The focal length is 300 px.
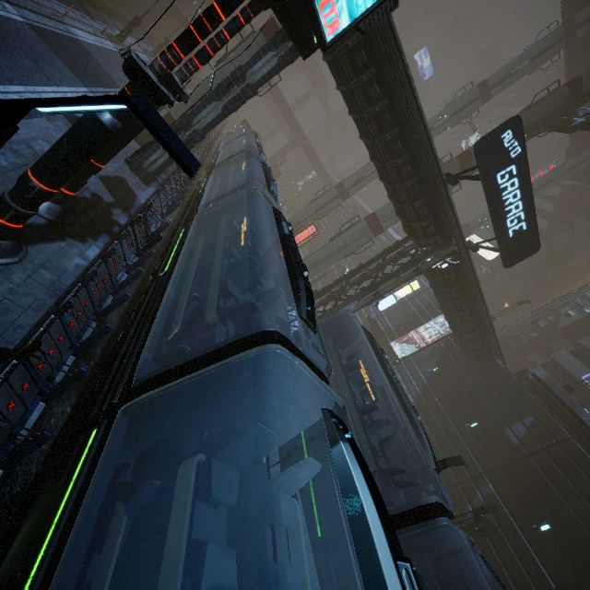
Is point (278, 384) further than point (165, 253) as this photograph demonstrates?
No

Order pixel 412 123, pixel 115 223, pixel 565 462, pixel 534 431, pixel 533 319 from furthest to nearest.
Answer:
pixel 533 319
pixel 534 431
pixel 565 462
pixel 412 123
pixel 115 223

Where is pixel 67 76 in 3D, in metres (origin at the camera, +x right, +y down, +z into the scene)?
(-10.34, -9.96, 13.42)

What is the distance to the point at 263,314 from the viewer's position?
305 inches

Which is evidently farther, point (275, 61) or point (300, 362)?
point (275, 61)

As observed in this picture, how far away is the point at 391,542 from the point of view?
2732mm

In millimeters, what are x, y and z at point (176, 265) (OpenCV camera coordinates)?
(-3467, -877, 8633)

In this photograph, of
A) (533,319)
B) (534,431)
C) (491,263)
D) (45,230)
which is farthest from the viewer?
(491,263)

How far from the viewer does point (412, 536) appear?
730 centimetres

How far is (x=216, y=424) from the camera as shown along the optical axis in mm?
5000

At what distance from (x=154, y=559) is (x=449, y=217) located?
18.7 metres

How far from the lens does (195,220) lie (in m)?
11.3

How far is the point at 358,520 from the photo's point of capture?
2.80 metres

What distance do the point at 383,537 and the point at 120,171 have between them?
594 inches

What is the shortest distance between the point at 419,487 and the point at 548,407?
1101 centimetres

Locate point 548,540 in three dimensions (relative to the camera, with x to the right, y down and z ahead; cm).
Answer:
(1476, 1433, 1720)

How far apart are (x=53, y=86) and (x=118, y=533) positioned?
52.9 ft

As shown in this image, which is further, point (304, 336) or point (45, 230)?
point (304, 336)

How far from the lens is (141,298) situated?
28.8ft

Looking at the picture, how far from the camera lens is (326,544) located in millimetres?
8133

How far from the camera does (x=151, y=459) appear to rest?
532 cm

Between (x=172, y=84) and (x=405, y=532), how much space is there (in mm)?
12182

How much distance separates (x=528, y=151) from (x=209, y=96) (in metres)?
77.8
